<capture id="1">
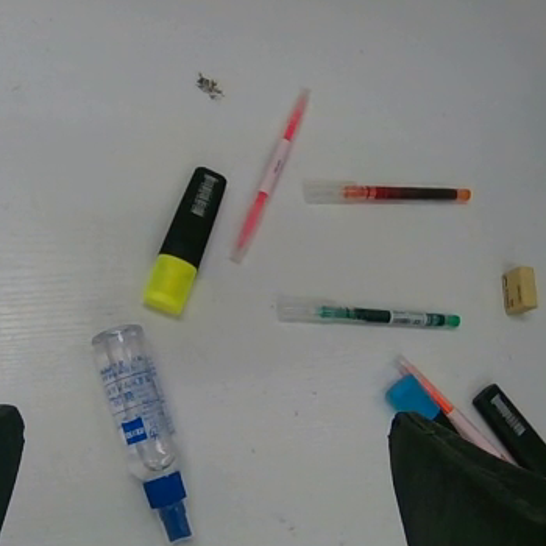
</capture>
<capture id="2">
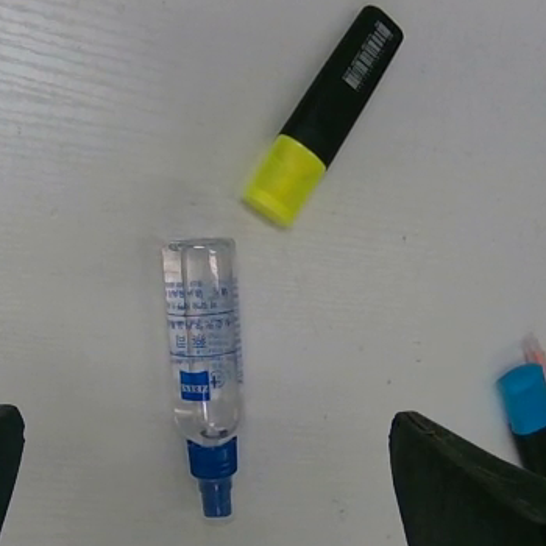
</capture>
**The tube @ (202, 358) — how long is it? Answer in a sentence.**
Measured along its longest side, the tube @ (202, 358) is about 5.0 inches.

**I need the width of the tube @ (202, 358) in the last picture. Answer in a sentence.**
The true width of the tube @ (202, 358) in the last picture is 1.2 inches.

